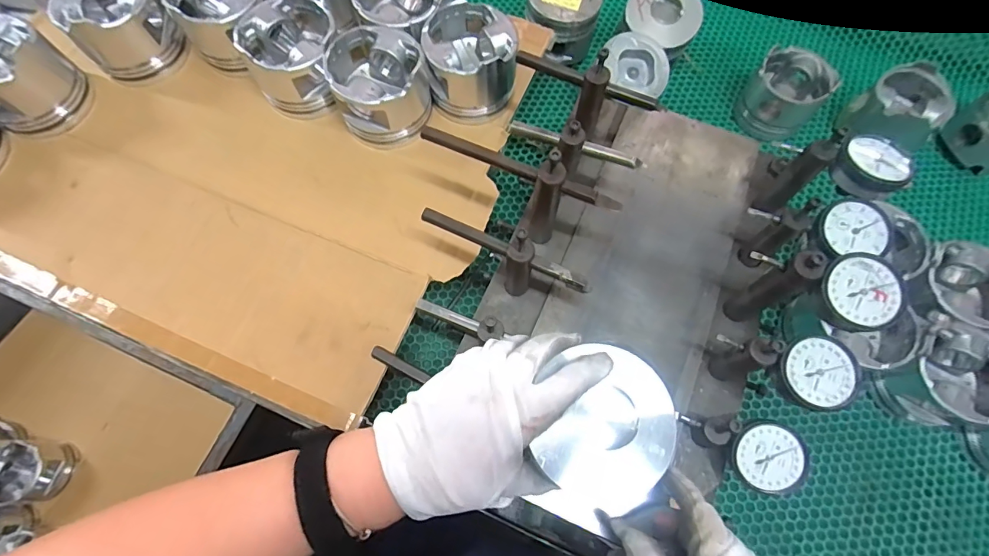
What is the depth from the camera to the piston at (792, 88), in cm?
62.7
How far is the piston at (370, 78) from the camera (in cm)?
50.1
